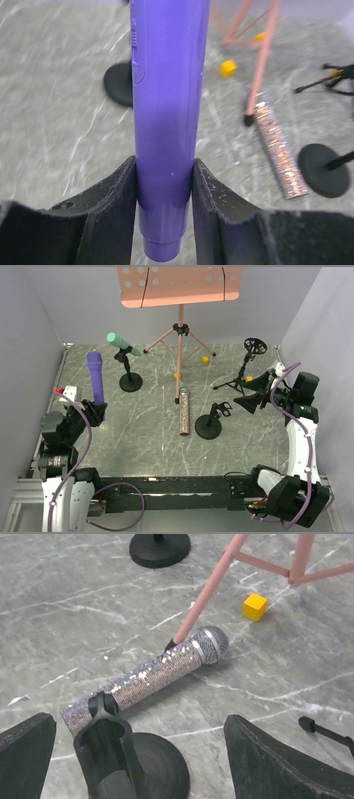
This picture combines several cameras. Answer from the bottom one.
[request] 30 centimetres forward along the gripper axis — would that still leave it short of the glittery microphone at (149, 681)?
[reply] no
